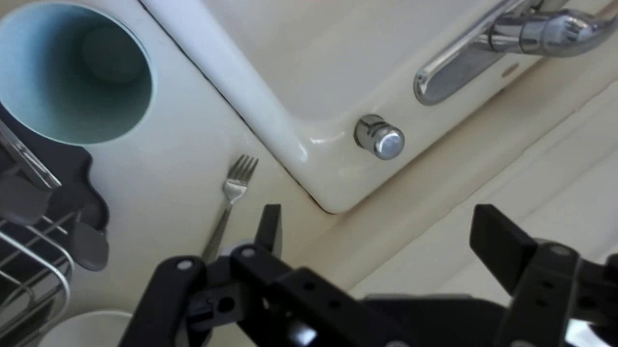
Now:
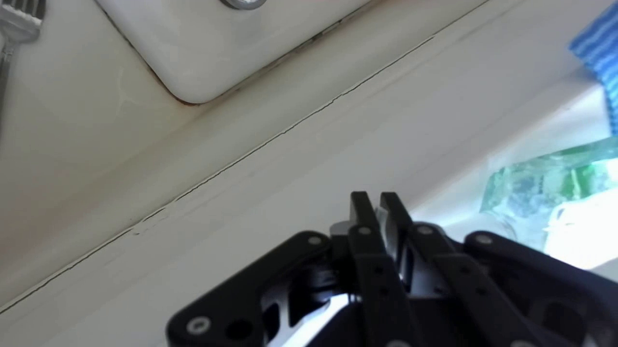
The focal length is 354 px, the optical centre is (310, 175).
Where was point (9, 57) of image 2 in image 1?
[229, 208]
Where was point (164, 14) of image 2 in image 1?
[322, 162]
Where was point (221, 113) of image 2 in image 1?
[360, 221]
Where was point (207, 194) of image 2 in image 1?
[367, 288]
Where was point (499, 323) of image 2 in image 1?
on the gripper
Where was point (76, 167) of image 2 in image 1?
hidden
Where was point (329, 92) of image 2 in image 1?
[445, 203]
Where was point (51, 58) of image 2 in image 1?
[251, 203]
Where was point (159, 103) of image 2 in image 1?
[313, 217]
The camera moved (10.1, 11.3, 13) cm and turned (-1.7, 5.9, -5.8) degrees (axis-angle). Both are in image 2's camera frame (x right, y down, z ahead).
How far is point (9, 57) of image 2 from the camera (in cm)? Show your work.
Match in image 1: (229, 208)
Lens distortion: small
Corrected for the turn = (229, 208) rotated by (1.7, -5.9, 5.8) degrees = (187, 188)
Shift in x = 187 - 9 = 178 px
Pixels from centre = 187 - 310 = -123 px
Depth = (focal length * move right - pixels from centre * move ahead) / shift = (354 * 10.1 - (-123) * 13) / 178 = (3575.4 - (-1599)) / 178 = 5174.4 / 178 = 29.1 cm
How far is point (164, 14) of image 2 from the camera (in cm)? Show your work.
Match in image 1: (322, 162)
Lens distortion: small
Corrected for the turn = (322, 162) rotated by (1.7, -5.9, 5.8) degrees = (287, 151)
Shift in y = 151 - 14 = 137 px
Pixels from centre = 151 - 175 = -24 px
Depth = (focal length * move down - pixels from centre * move ahead) / shift = (354 * 11.3 - (-24) * 13) / 137 = (4000.2 - (-312)) / 137 = 4312.2 / 137 = 31.5 cm
